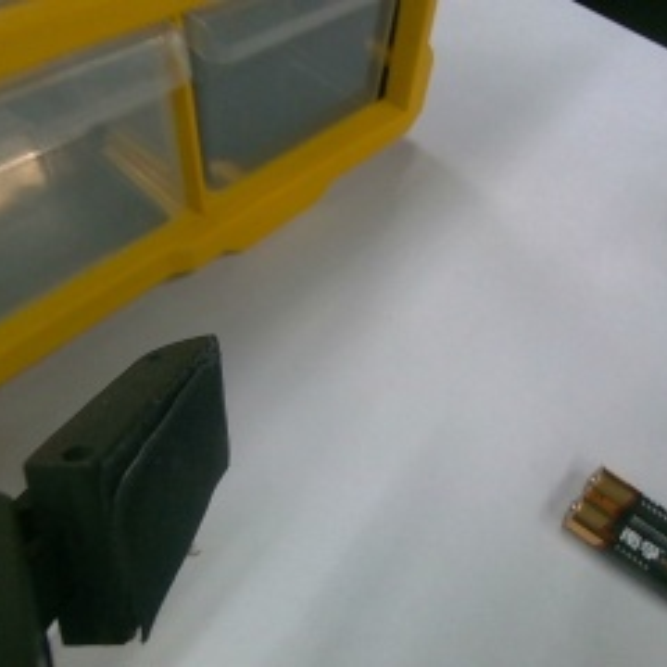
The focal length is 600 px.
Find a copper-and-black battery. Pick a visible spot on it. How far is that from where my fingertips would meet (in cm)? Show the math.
Where the fingertips would meet: at (449, 368), depth ≈ 11.2 cm
Copper-and-black battery: at (618, 521), depth ≈ 21.2 cm
Forward = object depth − fingertip depth = 21.2 − 11.2 = 10.0 cm
Right of the fingertips ≈ 6.9 cm
Down from the fingertips ≈ 6.0 cm
Straight-line distance = √(forward² + right² + down²) = √(10.0² + 6.9² + 6.0²) = 13.6 cm
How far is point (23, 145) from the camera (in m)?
0.154
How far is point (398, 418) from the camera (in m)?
0.233
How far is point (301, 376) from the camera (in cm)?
23.5
